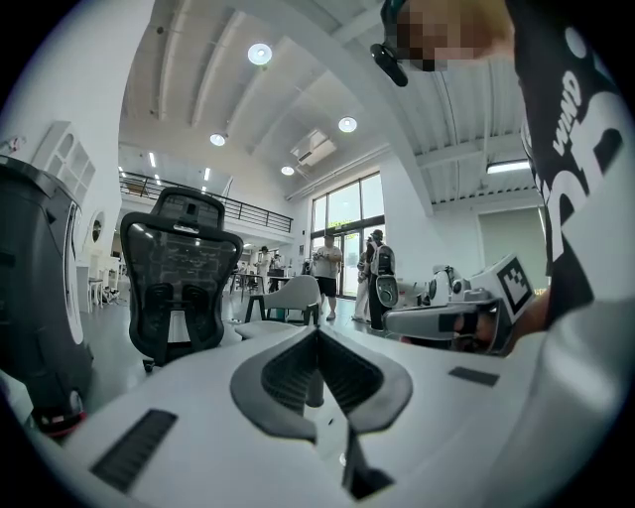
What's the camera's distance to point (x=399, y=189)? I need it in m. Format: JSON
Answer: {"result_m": 3.656}
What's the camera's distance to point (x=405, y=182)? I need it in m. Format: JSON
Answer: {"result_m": 3.542}
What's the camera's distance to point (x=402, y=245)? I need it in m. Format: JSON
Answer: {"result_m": 3.501}
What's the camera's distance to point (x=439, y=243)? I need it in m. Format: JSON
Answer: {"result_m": 2.913}
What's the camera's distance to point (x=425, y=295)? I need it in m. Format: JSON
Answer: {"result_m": 1.220}
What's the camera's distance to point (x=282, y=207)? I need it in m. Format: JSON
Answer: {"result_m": 6.346}
